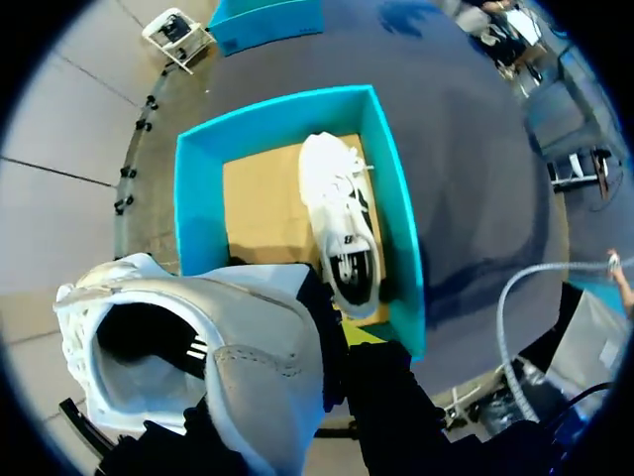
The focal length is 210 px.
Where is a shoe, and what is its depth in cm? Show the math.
Position in the image: (333, 185)
Edges: (312, 229), (370, 222)
Size in pixels = √((370 - 312)² + (229 - 222)²) = 58 px
True size ≈ 7.7 cm
Depth = focal length × true size / size in pixels = 210 × 7.7 / 58 = 27.9 cm
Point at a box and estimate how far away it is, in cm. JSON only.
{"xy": [342, 111], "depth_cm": 28.1}
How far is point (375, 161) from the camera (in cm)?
29.7
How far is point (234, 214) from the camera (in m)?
0.373
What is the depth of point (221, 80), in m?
0.399
